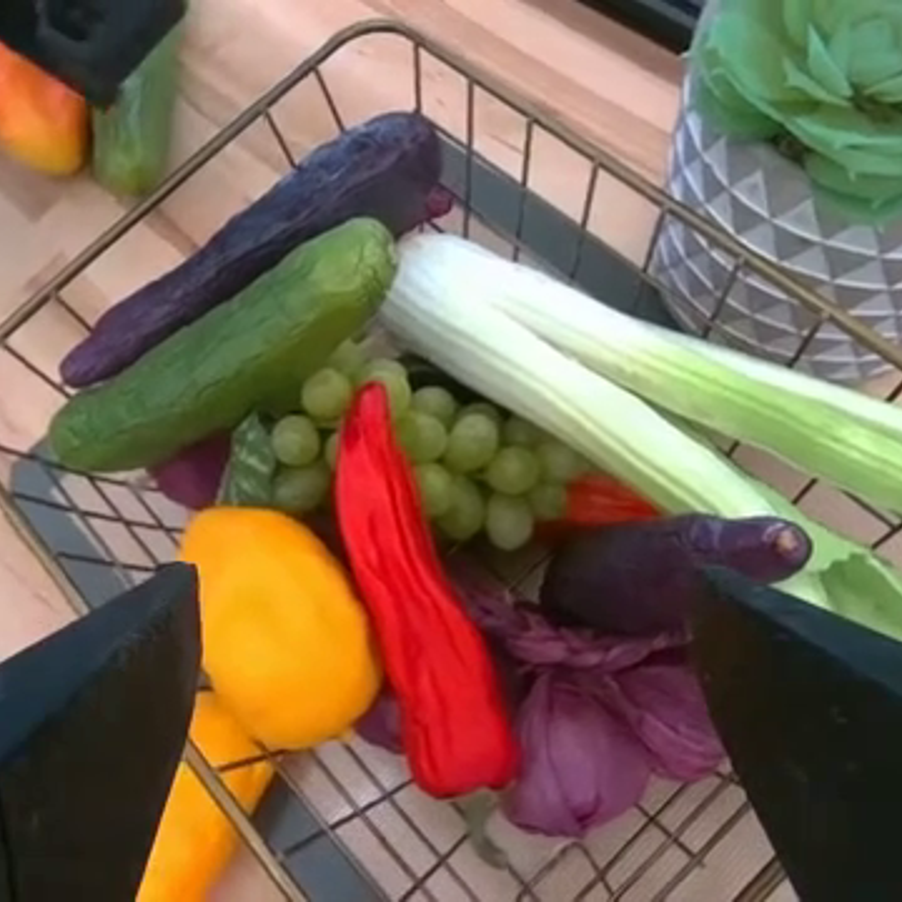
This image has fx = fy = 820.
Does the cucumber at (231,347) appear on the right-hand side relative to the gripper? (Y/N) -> N
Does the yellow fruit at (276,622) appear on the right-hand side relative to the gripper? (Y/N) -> N
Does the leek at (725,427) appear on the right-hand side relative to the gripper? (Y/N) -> Y
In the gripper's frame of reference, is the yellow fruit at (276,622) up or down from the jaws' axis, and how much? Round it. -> 7 cm down
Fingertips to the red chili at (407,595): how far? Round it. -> 14 cm
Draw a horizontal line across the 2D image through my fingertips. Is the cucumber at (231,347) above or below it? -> above
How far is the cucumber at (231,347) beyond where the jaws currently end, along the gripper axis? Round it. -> 17 cm
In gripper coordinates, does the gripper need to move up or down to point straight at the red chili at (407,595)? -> down
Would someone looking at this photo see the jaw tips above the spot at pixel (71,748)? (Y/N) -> Y
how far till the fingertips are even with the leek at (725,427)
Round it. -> 12 cm
